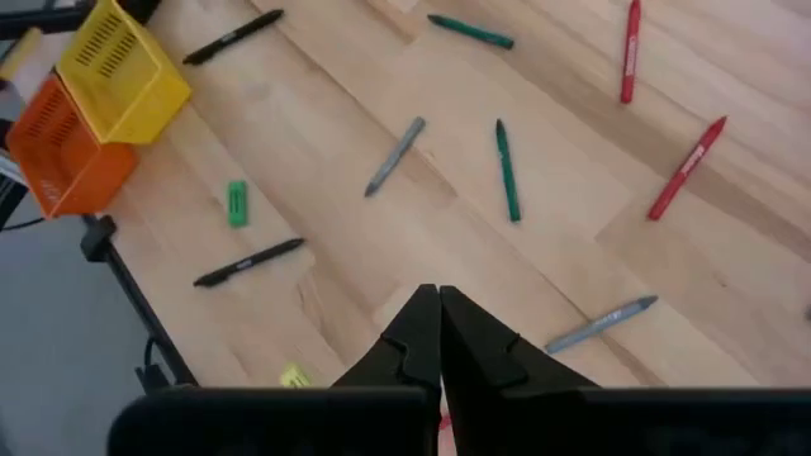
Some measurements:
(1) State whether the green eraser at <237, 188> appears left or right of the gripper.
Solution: left
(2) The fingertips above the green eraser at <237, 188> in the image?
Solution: no
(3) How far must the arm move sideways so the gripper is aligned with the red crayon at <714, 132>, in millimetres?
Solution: 216 millimetres right
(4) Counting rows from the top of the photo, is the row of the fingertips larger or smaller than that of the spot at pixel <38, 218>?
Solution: larger
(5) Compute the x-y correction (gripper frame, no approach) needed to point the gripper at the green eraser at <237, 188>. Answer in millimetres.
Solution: 190 millimetres left, then 57 millimetres down
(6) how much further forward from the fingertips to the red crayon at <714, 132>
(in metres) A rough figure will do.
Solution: 0.21 metres
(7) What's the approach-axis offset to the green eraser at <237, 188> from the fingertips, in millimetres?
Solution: 338 millimetres
